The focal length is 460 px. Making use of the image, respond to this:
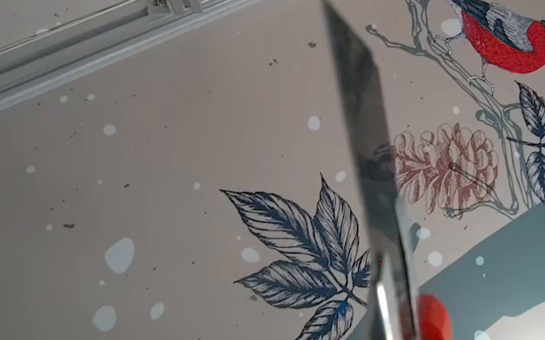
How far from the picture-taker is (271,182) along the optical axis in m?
0.563

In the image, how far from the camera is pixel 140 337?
54.5cm

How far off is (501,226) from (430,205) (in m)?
0.093

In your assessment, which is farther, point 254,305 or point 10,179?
point 10,179

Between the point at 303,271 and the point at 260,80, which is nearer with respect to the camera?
the point at 303,271

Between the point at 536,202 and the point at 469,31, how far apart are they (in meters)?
0.232

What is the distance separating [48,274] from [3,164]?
126mm

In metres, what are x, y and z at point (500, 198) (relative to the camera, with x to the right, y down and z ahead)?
(0.285, 0.034, 0.535)

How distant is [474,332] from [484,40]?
35.4cm

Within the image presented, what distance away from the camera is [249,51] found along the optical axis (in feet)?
1.969

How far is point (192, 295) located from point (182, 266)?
32 millimetres

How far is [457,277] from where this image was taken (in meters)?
0.523

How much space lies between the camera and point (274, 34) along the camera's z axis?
603mm

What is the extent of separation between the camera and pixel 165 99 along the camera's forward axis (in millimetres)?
595

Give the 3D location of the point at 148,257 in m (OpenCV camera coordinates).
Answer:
(-0.127, 0.088, 0.560)

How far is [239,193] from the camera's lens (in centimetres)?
56.4

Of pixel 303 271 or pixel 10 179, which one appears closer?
pixel 303 271

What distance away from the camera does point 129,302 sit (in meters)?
0.552

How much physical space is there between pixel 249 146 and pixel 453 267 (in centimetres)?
27.8

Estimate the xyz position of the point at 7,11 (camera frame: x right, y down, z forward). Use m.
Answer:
(-0.256, -0.151, 0.542)

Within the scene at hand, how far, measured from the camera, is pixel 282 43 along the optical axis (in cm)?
60.0
